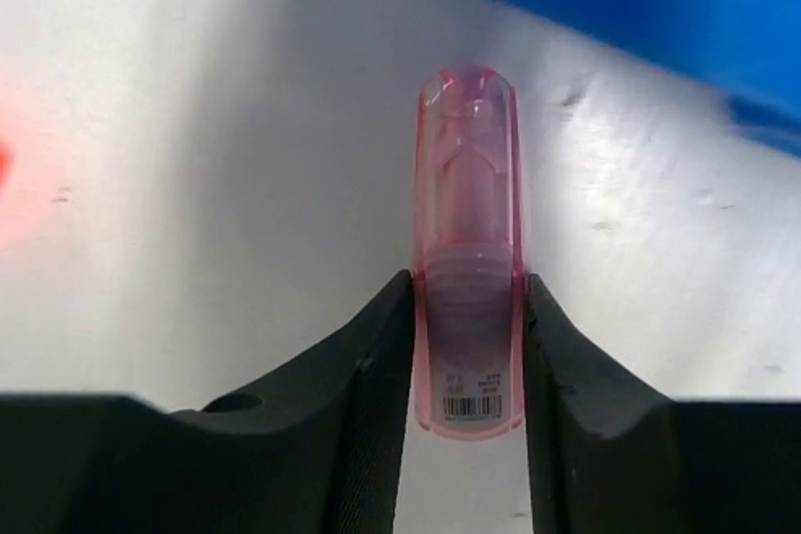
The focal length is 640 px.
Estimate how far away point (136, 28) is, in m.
0.14
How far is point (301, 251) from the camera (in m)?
0.15
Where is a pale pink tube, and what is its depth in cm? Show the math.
Position in the image: (468, 264)
Opposite edges: (466, 68), (471, 439)
Apparent size = √((471 − 466)² + (439 − 68)²) = 371 px
True size ≈ 8.1 cm
Depth = focal length × true size / apparent size = 640 × 8.1 / 371 = 14.0 cm
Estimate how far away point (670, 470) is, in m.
0.04
